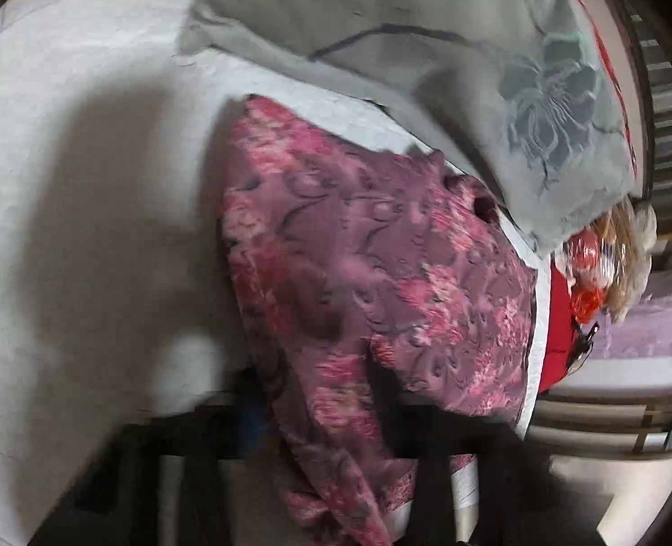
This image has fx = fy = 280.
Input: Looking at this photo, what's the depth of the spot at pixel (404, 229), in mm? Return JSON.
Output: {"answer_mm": 168}
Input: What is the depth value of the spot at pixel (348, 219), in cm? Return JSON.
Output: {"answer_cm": 14.2}
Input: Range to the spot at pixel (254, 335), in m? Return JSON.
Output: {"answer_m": 0.114}
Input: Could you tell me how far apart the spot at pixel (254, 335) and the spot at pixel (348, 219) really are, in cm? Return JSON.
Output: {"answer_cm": 7.4}
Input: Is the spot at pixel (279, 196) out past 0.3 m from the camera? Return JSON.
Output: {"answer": false}
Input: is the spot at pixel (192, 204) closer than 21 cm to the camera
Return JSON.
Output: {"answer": true}
